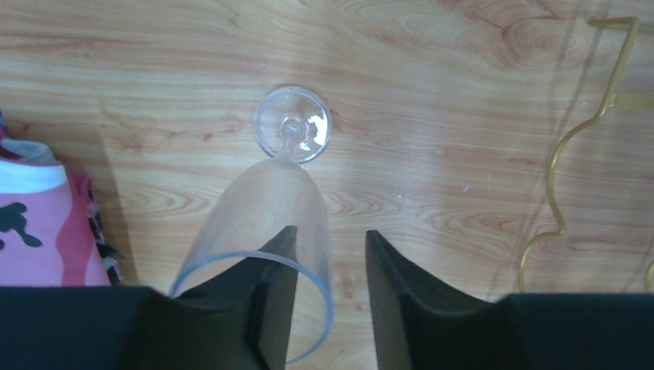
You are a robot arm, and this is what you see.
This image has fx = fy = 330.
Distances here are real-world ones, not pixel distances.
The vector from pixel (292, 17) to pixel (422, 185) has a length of 0.185m.
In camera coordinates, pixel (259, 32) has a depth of 0.264m.
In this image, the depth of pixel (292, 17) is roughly 0.260m.
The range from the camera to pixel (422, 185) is 0.318m.
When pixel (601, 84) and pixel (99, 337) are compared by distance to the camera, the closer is pixel (99, 337).
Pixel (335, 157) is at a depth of 0.305m.
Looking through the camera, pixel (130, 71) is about 0.273m away.
